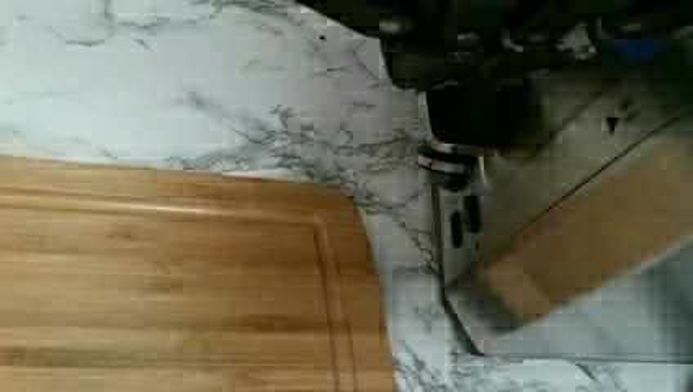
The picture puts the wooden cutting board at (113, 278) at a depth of 206 mm.
